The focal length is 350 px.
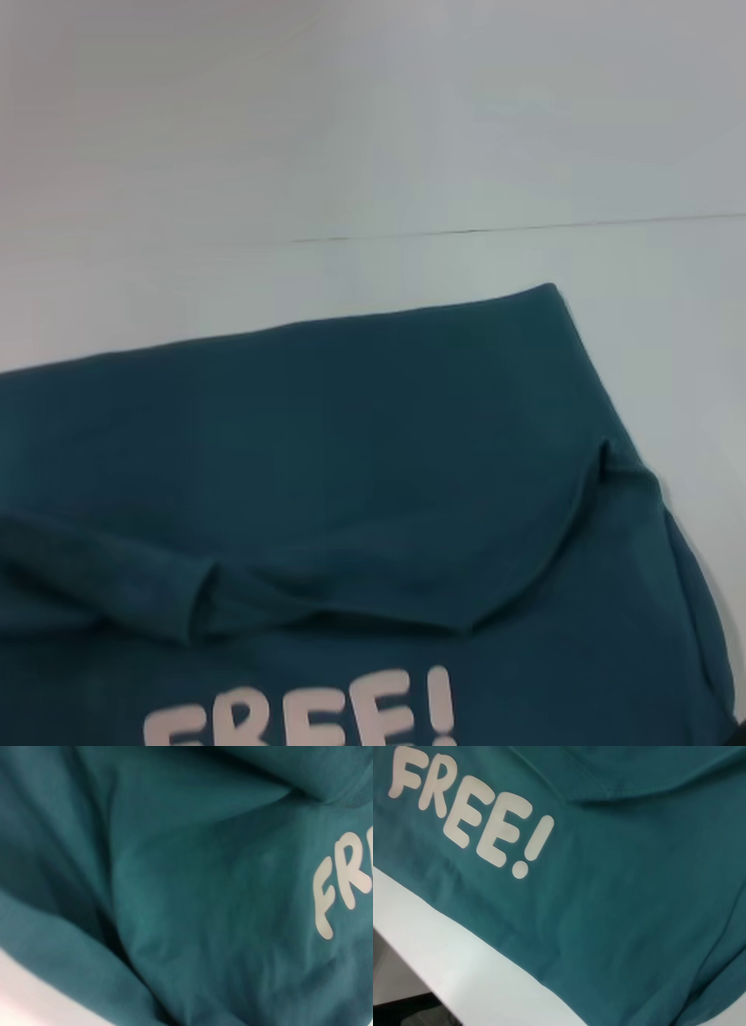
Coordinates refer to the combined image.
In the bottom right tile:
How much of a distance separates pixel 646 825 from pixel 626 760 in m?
0.05

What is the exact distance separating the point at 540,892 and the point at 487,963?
80mm

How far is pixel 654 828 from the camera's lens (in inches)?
9.29

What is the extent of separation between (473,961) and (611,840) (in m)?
0.15

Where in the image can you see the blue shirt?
(635, 892)

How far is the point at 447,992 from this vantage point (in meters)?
0.31

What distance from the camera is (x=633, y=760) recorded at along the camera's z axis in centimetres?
23.8

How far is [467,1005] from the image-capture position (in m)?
0.30

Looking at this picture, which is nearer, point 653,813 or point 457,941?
point 653,813

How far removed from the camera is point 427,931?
32.1cm

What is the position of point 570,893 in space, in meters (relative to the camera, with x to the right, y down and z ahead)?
(0.005, 0.005, 0.256)

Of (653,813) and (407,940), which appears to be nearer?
(653,813)

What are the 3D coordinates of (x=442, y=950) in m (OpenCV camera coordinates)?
(-0.106, 0.056, 0.313)

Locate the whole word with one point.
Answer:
[471, 813]

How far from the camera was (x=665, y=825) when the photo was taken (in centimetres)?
23.4

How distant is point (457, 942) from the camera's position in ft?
1.00

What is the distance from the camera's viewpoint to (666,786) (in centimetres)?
22.8
